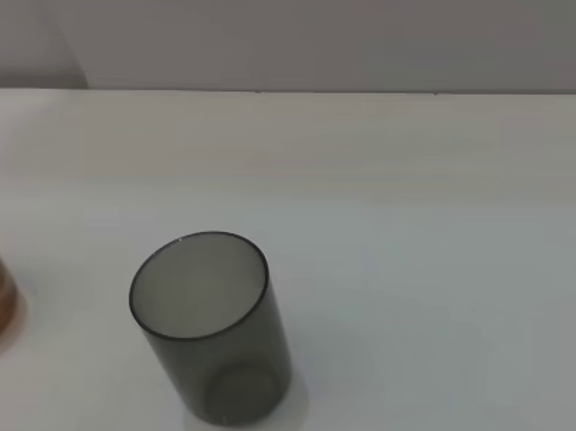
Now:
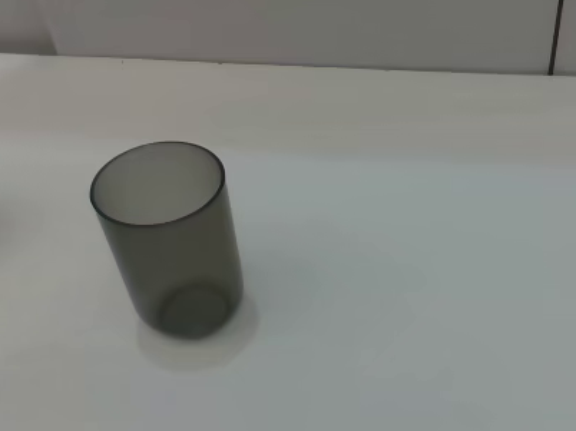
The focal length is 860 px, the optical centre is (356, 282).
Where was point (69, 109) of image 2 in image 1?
[103, 151]
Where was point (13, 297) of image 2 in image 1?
[58, 377]
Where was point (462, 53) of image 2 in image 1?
[514, 74]
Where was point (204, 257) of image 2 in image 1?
[250, 357]
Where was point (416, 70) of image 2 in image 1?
[465, 92]
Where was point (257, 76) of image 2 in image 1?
[296, 105]
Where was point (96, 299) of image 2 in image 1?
[142, 380]
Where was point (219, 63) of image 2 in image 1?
[256, 91]
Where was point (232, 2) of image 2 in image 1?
[267, 31]
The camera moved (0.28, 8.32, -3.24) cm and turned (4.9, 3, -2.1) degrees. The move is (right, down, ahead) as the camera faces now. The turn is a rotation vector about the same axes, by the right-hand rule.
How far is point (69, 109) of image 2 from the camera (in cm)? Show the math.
Same point in image 1: (103, 151)
Lens distortion: small
Without the rotation = (103, 151) rotated by (-4.9, -3, 2.1) degrees = (60, 214)
Disparity in y = 214 − 109 = 105 px
Pixels from centre = 214 − 282 = -68 px
Depth = (focal length × move down − pixels from centre × move ahead) / disparity = (860 × 8.32 − (-68) × (-3.24)) / 105 = (7155.2 − 220.32) / 105 = 6934.88 / 105 = 66.0 cm
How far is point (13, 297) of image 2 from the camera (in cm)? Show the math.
Same point in image 1: (58, 377)
Lens distortion: small
Without the rotation = (58, 377) rotated by (-4.9, -3, 2.1) degrees = (-2, 443)
Disparity in y = 443 − 297 = 146 px
Pixels from centre = 443 − 282 = 161 px
Depth = (focal length × move down − pixels from centre × move ahead) / disparity = (860 × 8.32 − 161 × (-3.24)) / 146 = (7155.2 − (-521.64)) / 146 = 7676.84 / 146 = 52.6 cm
